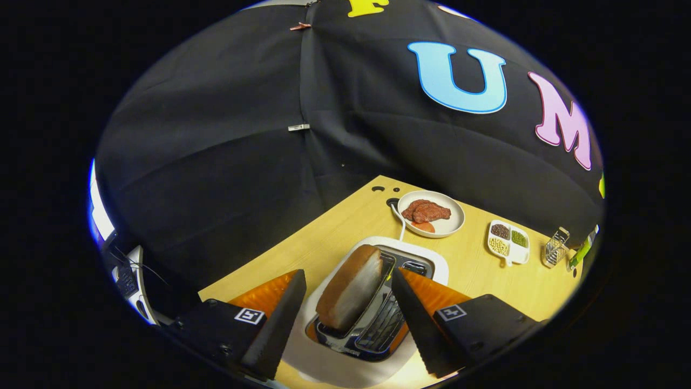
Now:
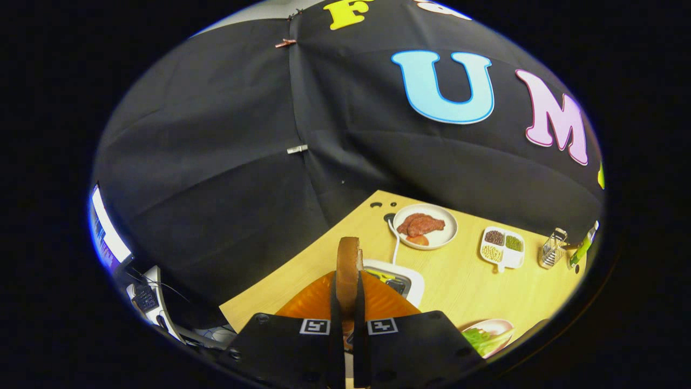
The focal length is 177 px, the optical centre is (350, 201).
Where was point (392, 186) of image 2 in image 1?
[394, 172]
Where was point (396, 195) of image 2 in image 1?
[399, 181]
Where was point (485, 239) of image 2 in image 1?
[491, 231]
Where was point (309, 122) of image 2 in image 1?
[314, 102]
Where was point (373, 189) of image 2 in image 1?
[375, 174]
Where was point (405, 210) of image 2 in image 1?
[409, 195]
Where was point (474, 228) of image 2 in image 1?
[480, 220]
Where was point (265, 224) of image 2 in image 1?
[257, 204]
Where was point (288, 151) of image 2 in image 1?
[289, 129]
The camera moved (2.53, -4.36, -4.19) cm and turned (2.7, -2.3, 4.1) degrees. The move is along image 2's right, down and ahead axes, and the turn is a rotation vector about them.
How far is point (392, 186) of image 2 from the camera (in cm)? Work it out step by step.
In image 1: (394, 172)
Lens distortion: small
Without the rotation = (394, 172) rotated by (-2.7, 2.3, -4.1) degrees = (399, 177)
Shift in y = 177 - 186 = -9 px, too small to triangulate
Depth ~ 75.4 cm
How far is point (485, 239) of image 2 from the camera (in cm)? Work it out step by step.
In image 1: (491, 231)
Lens distortion: too large to triangulate
Depth ~ 41.5 cm
